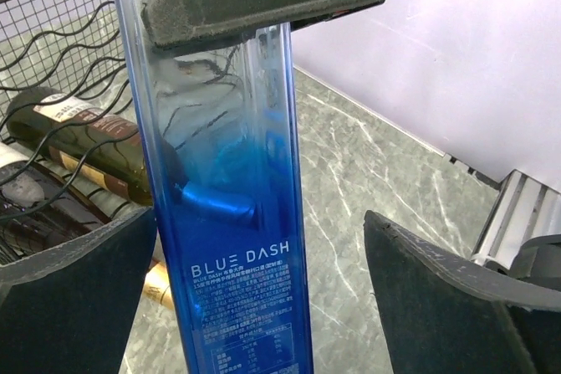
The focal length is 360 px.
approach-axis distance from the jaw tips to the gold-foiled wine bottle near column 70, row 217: 0.08 m
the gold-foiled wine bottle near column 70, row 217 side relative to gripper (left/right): left
